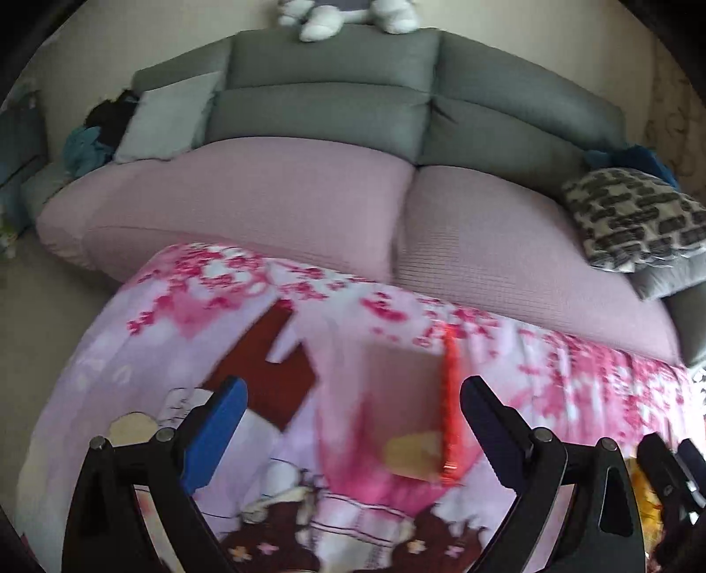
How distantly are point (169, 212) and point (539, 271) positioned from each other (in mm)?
644

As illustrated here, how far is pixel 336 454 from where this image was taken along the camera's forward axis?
168 millimetres

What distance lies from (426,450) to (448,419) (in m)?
0.025

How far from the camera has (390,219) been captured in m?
0.450

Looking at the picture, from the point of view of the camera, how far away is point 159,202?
0.428 metres

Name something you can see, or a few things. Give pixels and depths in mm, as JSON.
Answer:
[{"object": "pink blossom-print cloth", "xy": [353, 335], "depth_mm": 241}, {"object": "red snack packet", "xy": [451, 406], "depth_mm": 157}]

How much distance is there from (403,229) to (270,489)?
408mm

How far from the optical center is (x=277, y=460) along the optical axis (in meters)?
0.158

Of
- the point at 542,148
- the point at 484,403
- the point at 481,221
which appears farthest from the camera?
the point at 542,148

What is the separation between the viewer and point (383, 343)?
0.239 meters

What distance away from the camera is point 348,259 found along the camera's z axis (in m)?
0.354

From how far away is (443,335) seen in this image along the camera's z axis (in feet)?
0.832

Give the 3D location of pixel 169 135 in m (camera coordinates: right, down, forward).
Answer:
(-0.665, -0.613, 0.676)

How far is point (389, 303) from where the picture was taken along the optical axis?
0.276 m

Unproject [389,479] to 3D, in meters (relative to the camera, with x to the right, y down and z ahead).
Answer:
(0.027, 0.125, 0.161)

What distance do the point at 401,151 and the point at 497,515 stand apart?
84.0 cm

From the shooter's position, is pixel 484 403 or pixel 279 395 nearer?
pixel 484 403

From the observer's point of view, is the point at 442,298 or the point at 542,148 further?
the point at 542,148
